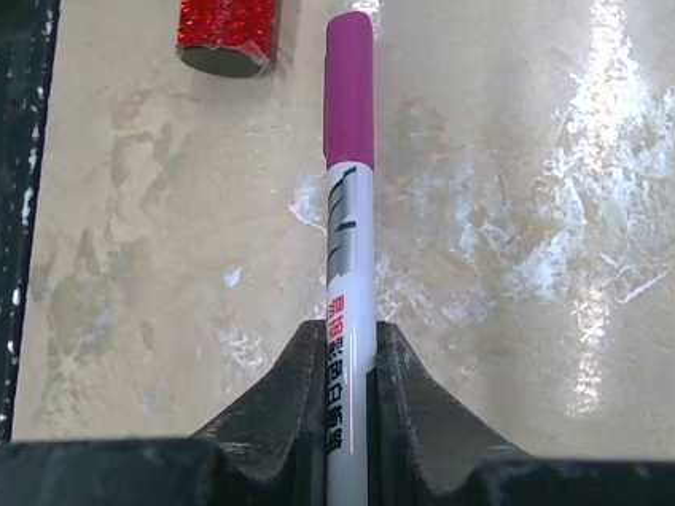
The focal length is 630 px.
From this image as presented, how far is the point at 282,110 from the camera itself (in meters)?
0.283

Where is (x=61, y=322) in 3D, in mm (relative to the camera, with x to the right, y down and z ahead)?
(-132, 33, 302)

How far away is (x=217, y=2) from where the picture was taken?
0.258 m

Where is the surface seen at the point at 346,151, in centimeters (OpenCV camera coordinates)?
(0.2, -2.2, 13.7)

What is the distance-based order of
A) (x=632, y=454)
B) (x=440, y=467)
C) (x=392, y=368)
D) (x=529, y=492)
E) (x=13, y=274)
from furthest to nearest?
(x=13, y=274), (x=632, y=454), (x=392, y=368), (x=440, y=467), (x=529, y=492)

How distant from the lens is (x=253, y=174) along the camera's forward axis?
11.15 inches

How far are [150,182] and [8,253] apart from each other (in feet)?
0.268

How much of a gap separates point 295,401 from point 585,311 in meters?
0.174

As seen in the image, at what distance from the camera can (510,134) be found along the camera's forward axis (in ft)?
0.836

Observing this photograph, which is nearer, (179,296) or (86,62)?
(179,296)

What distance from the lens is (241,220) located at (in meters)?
0.283

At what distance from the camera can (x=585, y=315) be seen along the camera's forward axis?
0.240 meters

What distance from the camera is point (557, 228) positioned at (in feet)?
0.806

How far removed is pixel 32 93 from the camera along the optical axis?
317 mm

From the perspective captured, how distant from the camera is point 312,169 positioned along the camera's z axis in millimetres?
276

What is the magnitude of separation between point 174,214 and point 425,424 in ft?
0.735

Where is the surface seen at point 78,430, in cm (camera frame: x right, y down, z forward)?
(-12.1, 8.3, 29.4)

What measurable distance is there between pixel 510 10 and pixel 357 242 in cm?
17.8

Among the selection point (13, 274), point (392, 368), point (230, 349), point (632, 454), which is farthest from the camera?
point (13, 274)

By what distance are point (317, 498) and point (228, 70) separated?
0.729 feet

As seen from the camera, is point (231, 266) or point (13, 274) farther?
point (13, 274)

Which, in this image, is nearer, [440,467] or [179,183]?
[440,467]

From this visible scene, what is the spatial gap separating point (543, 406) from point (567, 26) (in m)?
0.154
